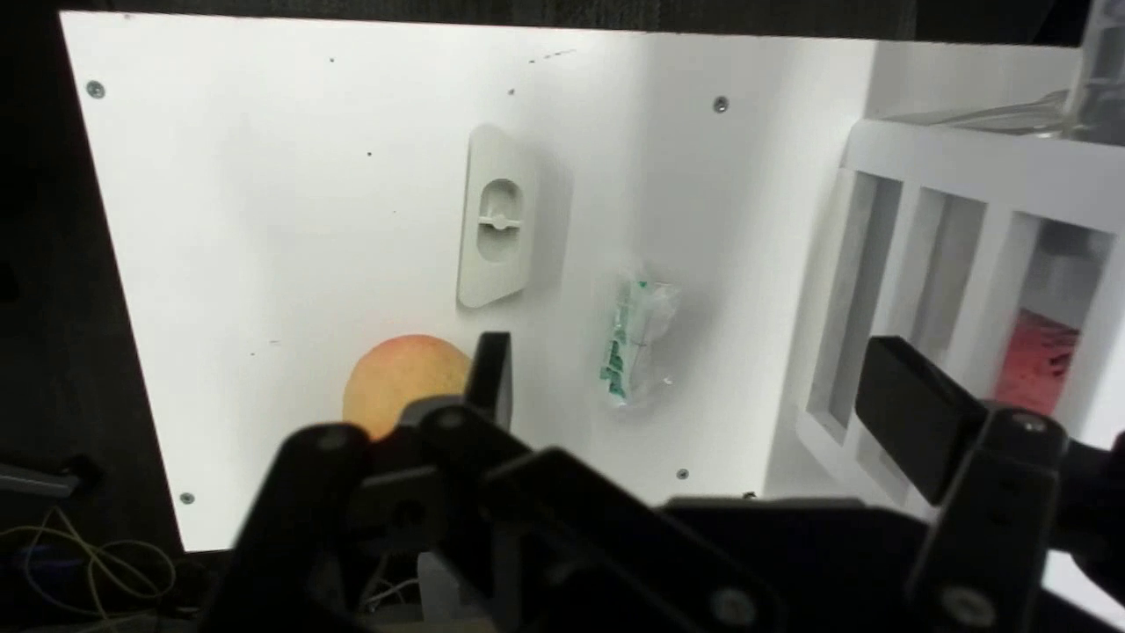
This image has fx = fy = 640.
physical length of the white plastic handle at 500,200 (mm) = 84
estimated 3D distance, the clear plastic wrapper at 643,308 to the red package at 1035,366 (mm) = 183
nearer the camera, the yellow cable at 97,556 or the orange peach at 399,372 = orange peach
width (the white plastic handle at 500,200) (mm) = 35
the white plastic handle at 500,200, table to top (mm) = 16
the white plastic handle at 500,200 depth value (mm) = 328
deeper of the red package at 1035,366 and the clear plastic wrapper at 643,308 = clear plastic wrapper
